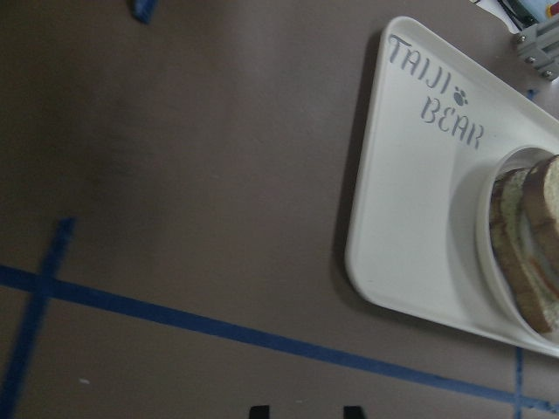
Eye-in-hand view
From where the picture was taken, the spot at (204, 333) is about 26.2cm away.
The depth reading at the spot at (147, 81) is 28.6cm.
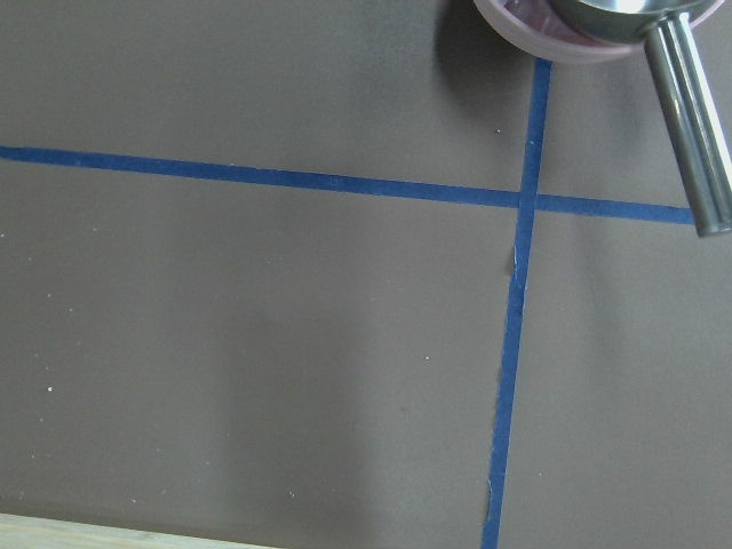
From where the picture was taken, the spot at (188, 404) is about 34.4cm away.
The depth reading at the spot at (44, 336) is 34.8cm.
